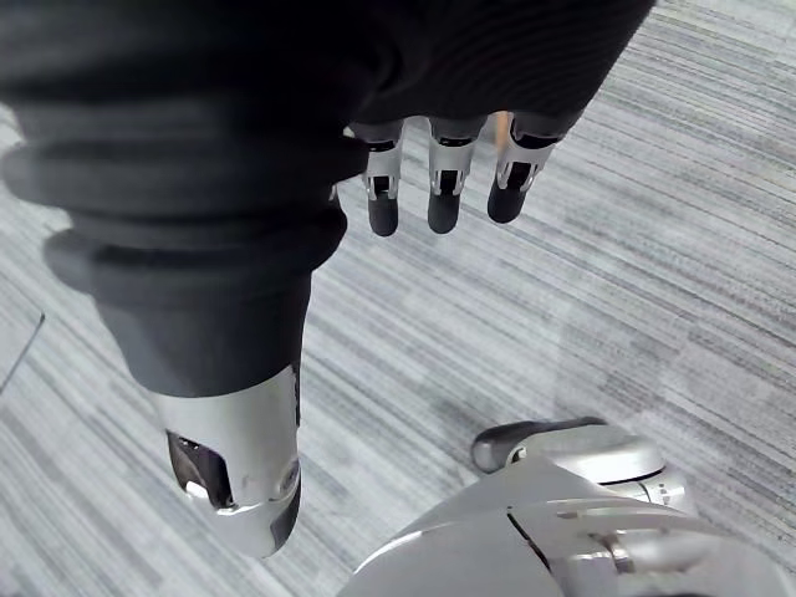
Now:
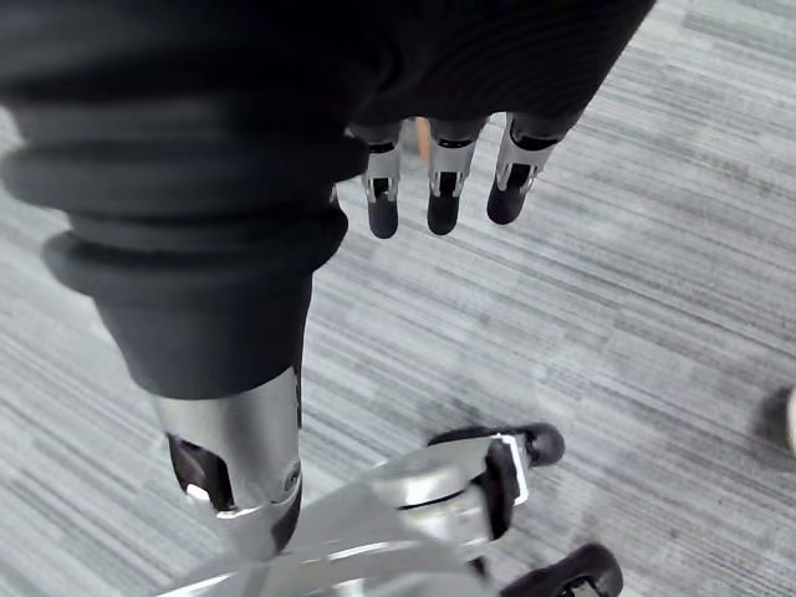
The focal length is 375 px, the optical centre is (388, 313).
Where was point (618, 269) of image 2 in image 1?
[700, 279]
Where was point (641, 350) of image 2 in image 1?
[714, 367]
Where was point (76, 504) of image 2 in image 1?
[142, 443]
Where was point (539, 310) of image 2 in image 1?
[605, 313]
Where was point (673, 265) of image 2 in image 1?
[763, 281]
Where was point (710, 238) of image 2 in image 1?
out of view
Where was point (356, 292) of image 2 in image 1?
[415, 277]
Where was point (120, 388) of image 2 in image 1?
hidden
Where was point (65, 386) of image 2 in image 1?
hidden
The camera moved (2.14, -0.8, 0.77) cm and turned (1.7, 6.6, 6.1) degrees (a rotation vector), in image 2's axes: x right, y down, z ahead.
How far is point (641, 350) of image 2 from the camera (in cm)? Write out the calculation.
Match in image 1: (714, 367)
Lens distortion: small
Without the rotation = (714, 367) rotated by (-1.7, -6.6, -6.1) degrees = (650, 343)
Shift in x = 650 - 641 = 9 px, too small to triangulate
Depth ≈ 55.4 cm
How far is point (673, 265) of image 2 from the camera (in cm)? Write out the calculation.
Match in image 1: (763, 281)
Lens distortion: small
Without the rotation = (763, 281) rotated by (-1.7, -6.6, -6.1) degrees = (680, 261)
Shift in x = 680 - 673 = 7 px, too small to triangulate
Depth ≈ 57.0 cm
